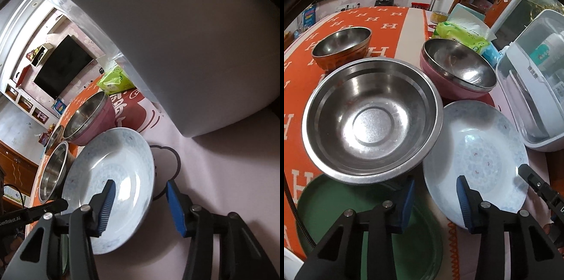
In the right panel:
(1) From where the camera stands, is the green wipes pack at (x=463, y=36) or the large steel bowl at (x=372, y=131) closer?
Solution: I'd say the large steel bowl.
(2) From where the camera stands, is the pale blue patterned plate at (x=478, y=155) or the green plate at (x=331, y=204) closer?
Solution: I'd say the green plate.
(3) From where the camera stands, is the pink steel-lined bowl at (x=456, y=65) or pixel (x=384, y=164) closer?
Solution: I'd say pixel (x=384, y=164).
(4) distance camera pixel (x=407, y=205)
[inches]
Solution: It's 3.1in away.
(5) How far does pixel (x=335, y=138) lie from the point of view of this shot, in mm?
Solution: Roughly 133mm.
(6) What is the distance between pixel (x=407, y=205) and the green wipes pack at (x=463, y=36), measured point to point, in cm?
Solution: 34.3cm
